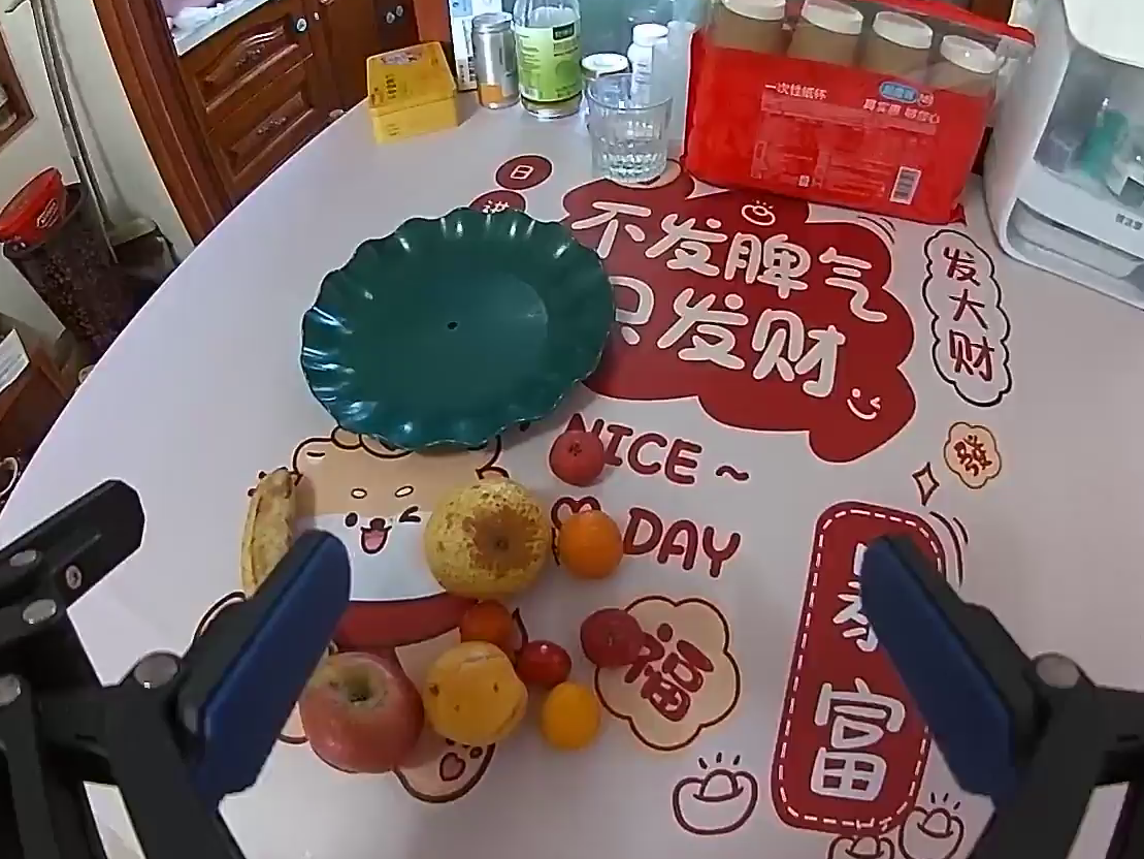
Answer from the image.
Which is the narrower of the two in the real world, the green plate @ (456, 326) or the yellow round fruit @ (474, 694)?
Options: the yellow round fruit | the green plate
Answer:
the yellow round fruit
Direction in the image for moving the yellow round fruit @ (474, 694) to the green plate @ (456, 326)? Answer up or down.
Options: up | down
Answer:
up
The apple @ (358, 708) is the target. Does the green plate @ (456, 326) need to go farther from the camera or closer to it to reach it? Answer with one word.
Options: closer | farther
Answer:
closer
Depth check: is the yellow round fruit @ (474, 694) closer to or farther from the camera than the green plate @ (456, 326) is? Answer closer or farther.
Options: closer | farther
Answer:
closer
Starting at the apple in the picture, would you move down or up to reach the green plate @ (456, 326)?
Options: down | up
Answer:
up
